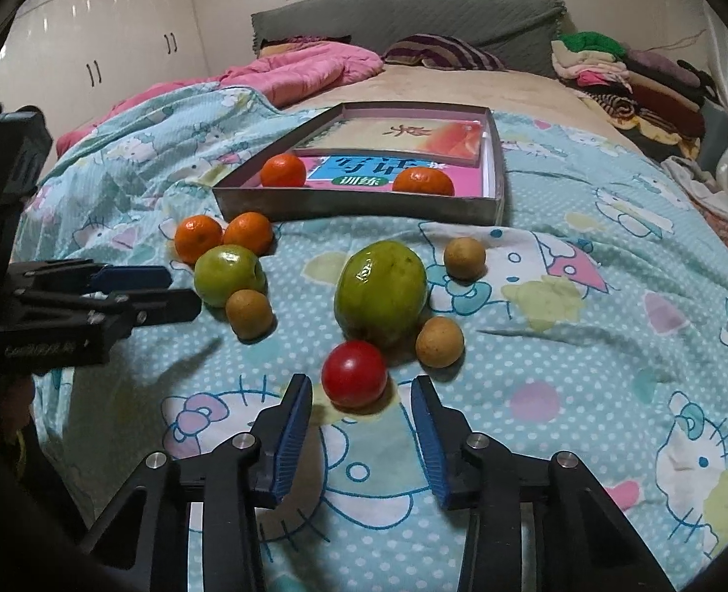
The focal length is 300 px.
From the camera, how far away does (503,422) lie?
107mm

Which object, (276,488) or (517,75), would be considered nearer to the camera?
(276,488)

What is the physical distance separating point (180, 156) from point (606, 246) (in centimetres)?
54.6

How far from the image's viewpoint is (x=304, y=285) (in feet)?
0.57

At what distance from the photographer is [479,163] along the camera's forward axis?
0.26 m

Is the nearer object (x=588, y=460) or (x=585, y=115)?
(x=588, y=460)

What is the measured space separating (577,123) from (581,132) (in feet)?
0.47

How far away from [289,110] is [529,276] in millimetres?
660

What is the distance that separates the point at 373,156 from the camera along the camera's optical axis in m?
0.29

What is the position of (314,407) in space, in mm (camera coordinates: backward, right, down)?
(-127, -22, 49)

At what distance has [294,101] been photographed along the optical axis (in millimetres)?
662

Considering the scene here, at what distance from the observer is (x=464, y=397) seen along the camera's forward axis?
12.1 cm

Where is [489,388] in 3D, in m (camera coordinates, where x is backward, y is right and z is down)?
(-0.119, 0.054, 0.040)

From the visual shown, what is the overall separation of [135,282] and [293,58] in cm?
145.8

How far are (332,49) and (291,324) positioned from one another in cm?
152.1

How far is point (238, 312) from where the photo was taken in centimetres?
15.2

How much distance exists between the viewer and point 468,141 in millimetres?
291

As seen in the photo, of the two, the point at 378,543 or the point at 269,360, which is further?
the point at 269,360

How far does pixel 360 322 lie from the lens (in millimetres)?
134

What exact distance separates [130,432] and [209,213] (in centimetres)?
20.1

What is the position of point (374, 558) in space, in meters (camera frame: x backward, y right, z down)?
(-0.076, 0.004, 0.091)

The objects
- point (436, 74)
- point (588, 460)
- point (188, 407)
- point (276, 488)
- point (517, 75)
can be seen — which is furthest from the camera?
point (517, 75)

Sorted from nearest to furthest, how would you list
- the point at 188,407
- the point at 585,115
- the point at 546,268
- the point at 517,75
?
the point at 188,407
the point at 546,268
the point at 585,115
the point at 517,75
